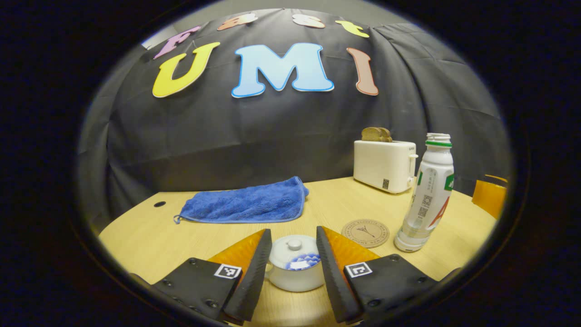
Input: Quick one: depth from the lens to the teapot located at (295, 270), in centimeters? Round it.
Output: 10 cm
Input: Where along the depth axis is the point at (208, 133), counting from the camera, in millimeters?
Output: 525 mm
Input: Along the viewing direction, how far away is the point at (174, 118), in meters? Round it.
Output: 0.48 m
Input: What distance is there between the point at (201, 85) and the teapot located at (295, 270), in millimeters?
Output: 779 mm
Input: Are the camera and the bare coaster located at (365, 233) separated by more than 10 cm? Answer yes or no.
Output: yes
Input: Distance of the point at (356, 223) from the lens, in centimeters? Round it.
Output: 29 cm
